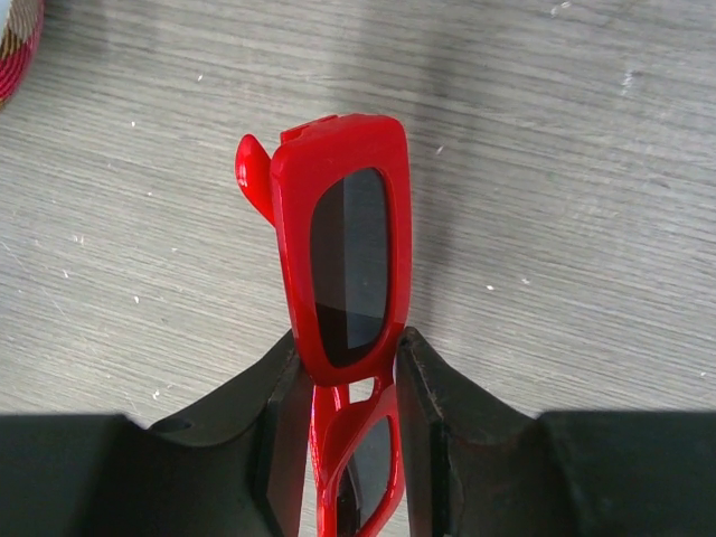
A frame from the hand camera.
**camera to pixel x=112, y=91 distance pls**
16.5 cm

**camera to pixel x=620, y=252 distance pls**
15.1 cm

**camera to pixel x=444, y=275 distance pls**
17.0 cm

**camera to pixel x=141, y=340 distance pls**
22.4 cm

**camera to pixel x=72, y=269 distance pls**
21.1 cm

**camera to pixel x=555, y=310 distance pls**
16.6 cm

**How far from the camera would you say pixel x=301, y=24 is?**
14.1 cm

